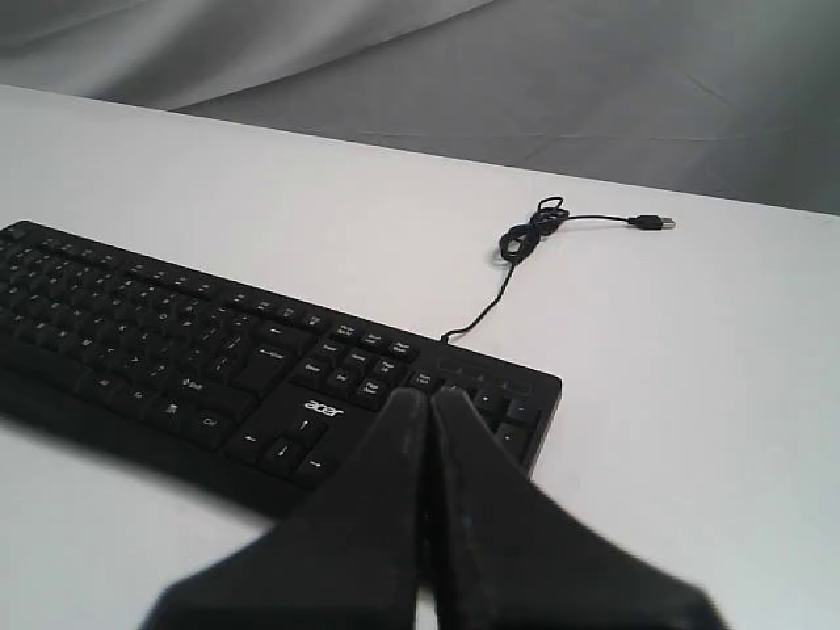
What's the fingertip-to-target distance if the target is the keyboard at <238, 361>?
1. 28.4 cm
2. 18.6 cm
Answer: 1.
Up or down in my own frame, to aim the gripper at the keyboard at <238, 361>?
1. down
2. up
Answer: 1.
